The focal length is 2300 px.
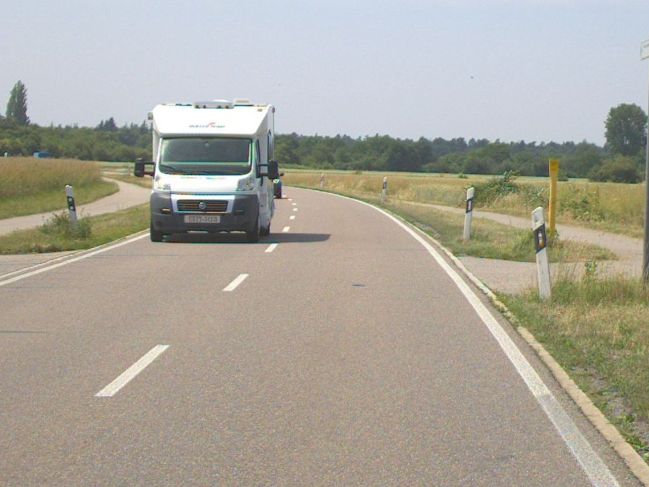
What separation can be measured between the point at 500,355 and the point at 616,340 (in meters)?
1.61

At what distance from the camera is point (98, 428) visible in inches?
515

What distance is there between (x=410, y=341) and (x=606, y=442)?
6684 mm

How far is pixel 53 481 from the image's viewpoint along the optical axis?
11.0 metres

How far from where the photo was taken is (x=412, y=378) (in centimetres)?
1611

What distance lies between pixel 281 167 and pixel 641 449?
3347 centimetres

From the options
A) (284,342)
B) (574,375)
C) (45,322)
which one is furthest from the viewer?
(45,322)

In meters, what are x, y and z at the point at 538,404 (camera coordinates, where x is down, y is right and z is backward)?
(1.01, 1.34, -14.40)

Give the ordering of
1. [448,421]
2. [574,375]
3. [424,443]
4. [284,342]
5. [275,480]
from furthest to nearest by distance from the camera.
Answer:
[284,342] > [574,375] > [448,421] > [424,443] > [275,480]

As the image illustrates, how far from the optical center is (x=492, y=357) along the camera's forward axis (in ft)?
58.1

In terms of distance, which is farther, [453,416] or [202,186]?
[202,186]

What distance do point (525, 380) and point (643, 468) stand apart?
181 inches

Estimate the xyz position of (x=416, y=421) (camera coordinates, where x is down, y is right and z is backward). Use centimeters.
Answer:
(104, 54, -1356)

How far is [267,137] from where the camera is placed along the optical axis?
45.4m

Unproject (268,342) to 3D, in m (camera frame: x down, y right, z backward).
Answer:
(0.81, -0.46, -19.03)

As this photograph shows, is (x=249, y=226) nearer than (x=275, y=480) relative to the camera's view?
No

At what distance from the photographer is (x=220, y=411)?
14.0 m

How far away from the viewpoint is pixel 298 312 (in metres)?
22.8

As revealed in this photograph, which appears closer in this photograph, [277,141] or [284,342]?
[284,342]

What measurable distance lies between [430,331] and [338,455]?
8676 mm

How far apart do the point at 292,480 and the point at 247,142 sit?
3661 centimetres

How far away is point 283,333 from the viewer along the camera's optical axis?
65.2 ft

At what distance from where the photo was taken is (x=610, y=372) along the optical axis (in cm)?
1686
